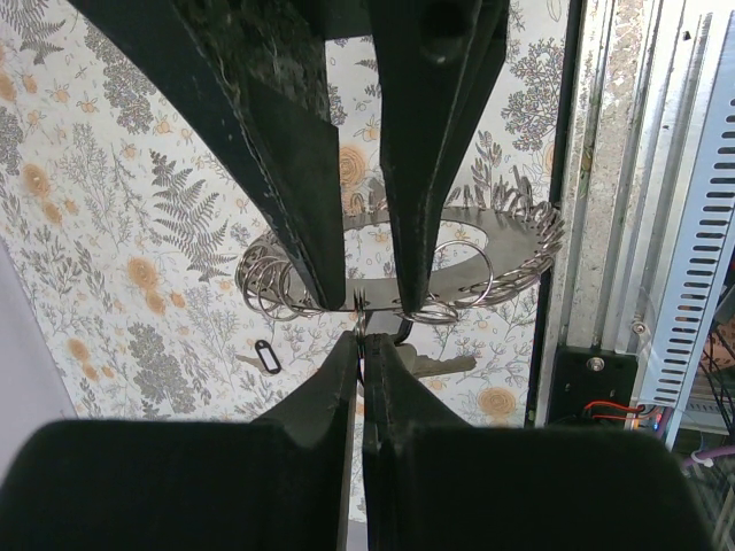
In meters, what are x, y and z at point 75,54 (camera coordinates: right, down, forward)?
(-0.304, -0.234, 0.454)

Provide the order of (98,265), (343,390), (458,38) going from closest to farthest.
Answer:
(458,38) < (343,390) < (98,265)

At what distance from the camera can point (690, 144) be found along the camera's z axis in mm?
327

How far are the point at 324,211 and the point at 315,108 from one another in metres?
0.028

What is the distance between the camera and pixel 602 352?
418 millimetres

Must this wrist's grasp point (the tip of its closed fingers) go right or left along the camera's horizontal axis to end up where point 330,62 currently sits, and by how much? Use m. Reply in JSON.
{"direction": "left", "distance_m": 0.031}

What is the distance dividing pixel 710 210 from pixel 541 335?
17.4 centimetres

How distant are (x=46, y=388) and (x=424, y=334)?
0.646 m

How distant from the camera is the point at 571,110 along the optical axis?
0.345 m

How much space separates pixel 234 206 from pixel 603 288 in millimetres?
369

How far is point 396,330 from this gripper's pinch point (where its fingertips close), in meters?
0.013

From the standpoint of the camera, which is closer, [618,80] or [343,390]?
[343,390]

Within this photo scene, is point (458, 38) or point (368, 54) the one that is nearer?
point (458, 38)

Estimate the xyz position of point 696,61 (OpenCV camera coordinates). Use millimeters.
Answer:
(227, -153, 307)

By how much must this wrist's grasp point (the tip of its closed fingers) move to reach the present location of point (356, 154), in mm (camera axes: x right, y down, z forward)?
(-9, -135, 260)

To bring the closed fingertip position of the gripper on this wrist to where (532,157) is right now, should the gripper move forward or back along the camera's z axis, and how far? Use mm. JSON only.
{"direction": "forward", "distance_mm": 216}

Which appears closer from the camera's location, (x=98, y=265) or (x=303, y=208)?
(x=303, y=208)

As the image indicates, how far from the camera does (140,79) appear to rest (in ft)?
1.456

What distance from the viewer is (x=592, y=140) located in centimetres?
34.7

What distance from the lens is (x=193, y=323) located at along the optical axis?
566mm

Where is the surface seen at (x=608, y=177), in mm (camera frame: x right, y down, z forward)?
(190, -83, 354)

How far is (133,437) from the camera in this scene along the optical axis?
32 millimetres

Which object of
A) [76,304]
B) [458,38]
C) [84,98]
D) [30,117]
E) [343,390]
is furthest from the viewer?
[76,304]

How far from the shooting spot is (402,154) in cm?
8.7

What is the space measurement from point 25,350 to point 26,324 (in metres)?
0.042

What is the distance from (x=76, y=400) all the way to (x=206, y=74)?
2.711 feet

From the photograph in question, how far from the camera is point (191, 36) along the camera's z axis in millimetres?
74
